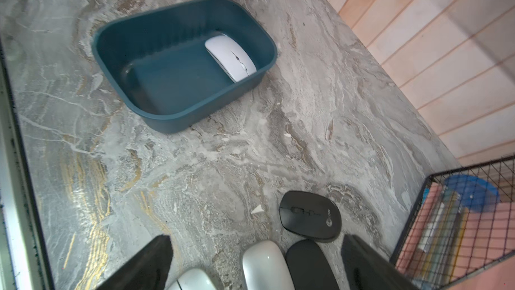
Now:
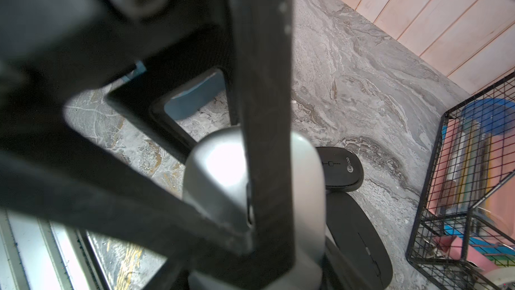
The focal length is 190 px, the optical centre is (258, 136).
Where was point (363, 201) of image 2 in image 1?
[336, 254]
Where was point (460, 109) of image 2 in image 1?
[445, 176]
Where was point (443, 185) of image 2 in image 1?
[413, 254]
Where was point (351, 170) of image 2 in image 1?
[330, 224]
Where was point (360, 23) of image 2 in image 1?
[369, 63]
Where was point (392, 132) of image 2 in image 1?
[377, 185]
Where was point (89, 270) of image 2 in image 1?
[40, 283]
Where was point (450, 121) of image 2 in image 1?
[433, 185]
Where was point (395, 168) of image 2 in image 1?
[372, 224]
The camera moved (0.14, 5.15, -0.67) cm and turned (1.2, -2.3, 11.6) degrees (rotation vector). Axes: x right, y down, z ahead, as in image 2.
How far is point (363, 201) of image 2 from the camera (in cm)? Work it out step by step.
Match in image 1: (336, 254)
Lens distortion: small, but non-square pixels can throw off triangulation
Depth ≈ 27.7 cm
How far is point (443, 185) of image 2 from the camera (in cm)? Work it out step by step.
Match in image 1: (413, 254)
Lens distortion: small, but non-square pixels can throw off triangulation
Depth ≈ 28.7 cm
